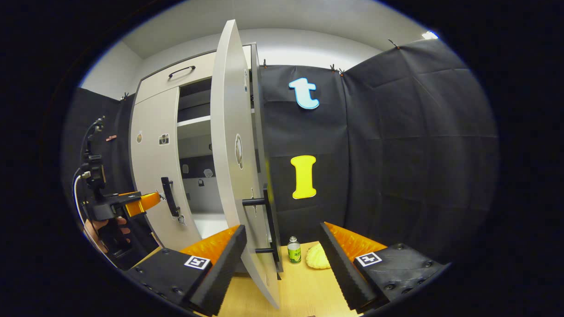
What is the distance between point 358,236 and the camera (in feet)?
0.298

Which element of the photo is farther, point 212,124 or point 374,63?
point 374,63

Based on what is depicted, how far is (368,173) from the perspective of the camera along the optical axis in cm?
55.5

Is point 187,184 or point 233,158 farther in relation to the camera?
point 187,184

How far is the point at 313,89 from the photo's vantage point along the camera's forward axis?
584mm

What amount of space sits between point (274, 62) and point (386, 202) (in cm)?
85.7

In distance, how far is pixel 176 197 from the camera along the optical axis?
0.724 ft

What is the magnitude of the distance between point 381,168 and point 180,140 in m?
0.741

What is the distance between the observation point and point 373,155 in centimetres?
52.7

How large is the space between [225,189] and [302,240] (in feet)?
2.114

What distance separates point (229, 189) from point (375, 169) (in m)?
0.595

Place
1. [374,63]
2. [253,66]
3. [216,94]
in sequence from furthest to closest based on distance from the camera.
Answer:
1. [374,63]
2. [253,66]
3. [216,94]

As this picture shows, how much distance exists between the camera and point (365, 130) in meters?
0.558

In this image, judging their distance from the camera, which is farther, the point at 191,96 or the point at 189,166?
the point at 189,166

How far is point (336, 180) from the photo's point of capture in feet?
2.000

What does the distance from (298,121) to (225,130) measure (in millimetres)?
506

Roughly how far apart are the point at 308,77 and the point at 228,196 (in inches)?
27.16

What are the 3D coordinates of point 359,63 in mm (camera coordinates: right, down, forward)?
(372, -512, 495)

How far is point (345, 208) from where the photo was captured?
634 millimetres

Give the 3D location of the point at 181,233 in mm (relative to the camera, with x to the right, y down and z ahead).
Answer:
(-217, 183, 225)

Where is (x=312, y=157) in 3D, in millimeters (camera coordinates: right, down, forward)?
(122, -4, 580)

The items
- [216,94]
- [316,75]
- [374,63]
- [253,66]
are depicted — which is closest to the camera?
[216,94]

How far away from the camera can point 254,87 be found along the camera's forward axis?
21.5 centimetres
